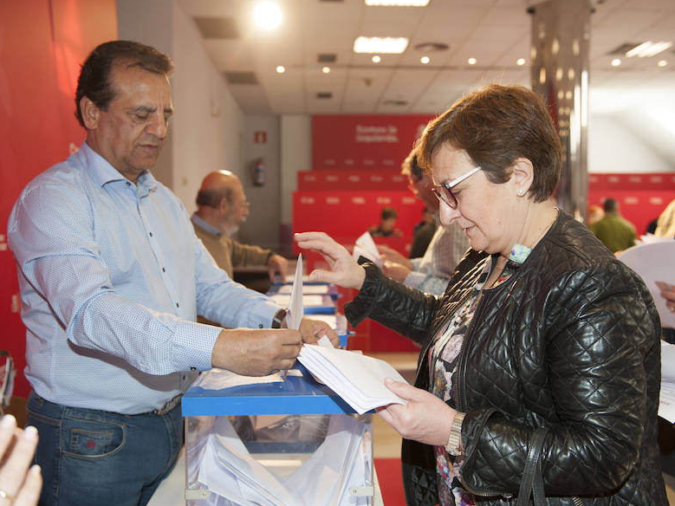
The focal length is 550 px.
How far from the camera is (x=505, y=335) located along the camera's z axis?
3.37 ft

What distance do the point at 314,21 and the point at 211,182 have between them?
3.78 metres

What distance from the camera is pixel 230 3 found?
653 cm

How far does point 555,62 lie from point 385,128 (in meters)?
7.07

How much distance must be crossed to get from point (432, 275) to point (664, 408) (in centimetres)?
176

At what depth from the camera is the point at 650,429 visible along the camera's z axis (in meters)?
1.06

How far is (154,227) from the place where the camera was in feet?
5.19

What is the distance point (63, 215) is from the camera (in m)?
1.30

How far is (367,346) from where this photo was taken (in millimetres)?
6163

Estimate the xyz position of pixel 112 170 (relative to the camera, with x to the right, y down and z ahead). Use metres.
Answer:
(-0.60, -0.22, 1.48)

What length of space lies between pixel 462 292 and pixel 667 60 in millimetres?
9815

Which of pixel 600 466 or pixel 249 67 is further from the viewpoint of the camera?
pixel 249 67

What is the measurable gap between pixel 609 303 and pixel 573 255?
108 millimetres

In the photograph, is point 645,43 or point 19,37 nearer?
point 19,37

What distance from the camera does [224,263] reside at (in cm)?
411

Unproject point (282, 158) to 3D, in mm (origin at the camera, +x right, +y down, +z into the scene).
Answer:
(-1346, -2307, 13429)

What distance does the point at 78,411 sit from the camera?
1346 millimetres

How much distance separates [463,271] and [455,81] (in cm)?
959

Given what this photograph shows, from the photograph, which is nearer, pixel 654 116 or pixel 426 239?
pixel 426 239

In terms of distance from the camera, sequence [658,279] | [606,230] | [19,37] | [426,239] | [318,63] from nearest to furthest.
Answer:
[658,279] → [19,37] → [426,239] → [606,230] → [318,63]

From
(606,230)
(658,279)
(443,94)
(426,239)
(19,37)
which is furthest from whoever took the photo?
(443,94)

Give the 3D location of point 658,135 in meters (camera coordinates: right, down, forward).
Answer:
(7.81, -2.85, 13.29)

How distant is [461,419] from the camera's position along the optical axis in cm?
96
